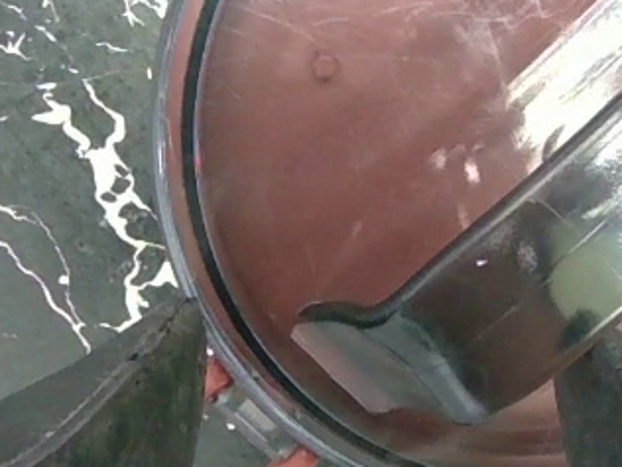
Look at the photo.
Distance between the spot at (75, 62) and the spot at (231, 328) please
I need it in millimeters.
Straight line: 199 mm.
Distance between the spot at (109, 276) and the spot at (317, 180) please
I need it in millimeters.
Straight line: 209 mm.
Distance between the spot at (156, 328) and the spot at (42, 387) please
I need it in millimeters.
Straight line: 24 mm.
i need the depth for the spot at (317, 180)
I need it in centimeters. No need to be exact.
15 cm, roughly.
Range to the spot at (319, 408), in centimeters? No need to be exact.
Depth: 16 cm.
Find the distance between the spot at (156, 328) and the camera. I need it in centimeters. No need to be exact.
It's roughly 13 cm from the lens.
